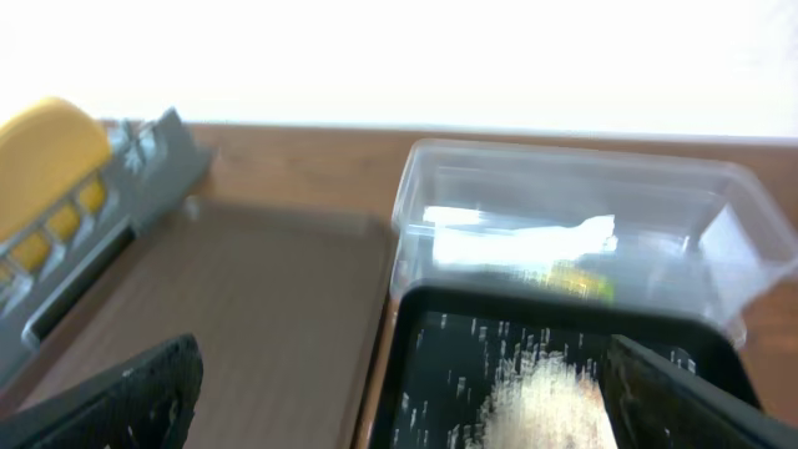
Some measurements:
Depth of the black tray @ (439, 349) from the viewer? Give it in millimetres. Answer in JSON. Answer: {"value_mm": 370}
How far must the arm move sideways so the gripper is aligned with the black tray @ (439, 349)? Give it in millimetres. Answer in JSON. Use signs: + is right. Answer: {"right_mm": 39}
